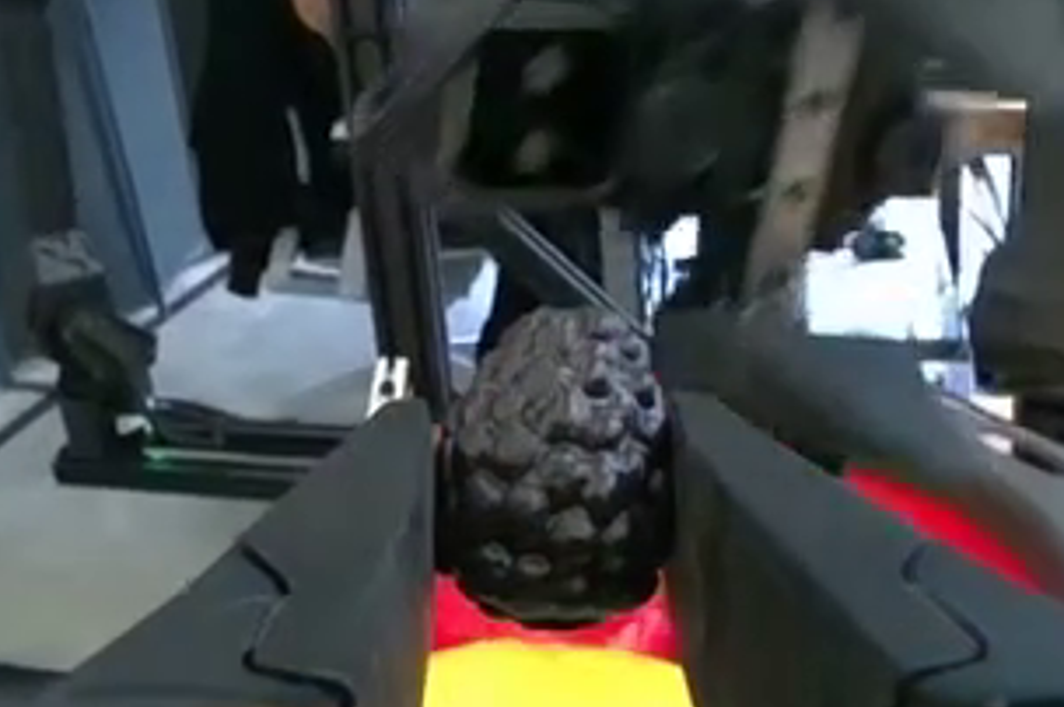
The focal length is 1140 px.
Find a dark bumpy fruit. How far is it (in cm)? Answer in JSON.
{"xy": [561, 523], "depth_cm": 9.5}
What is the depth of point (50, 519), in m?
2.48
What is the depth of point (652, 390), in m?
0.10
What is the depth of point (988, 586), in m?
0.07
